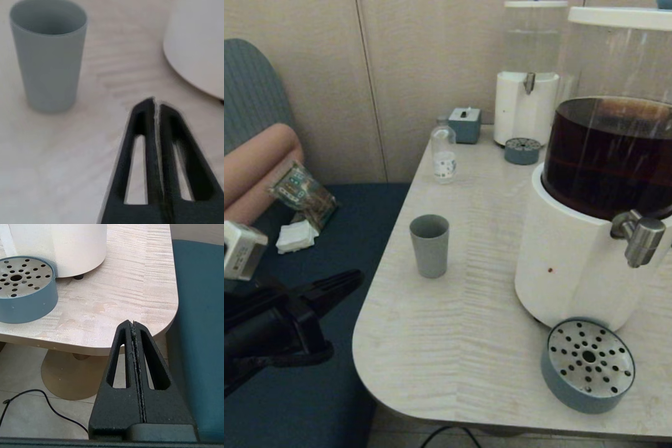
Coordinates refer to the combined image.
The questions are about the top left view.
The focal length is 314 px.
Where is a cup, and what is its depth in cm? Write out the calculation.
Location: (50, 56)
Endpoints: (16, 54), (82, 54)
Span in pixels = 82 − 16 = 66 px
True span ≈ 6.7 cm
Distance from the camera = focal length × true span / span in pixels = 314 × 6.7 / 66 = 31.9 cm
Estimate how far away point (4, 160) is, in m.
0.318
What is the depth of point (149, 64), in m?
0.474
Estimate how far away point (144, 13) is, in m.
0.584
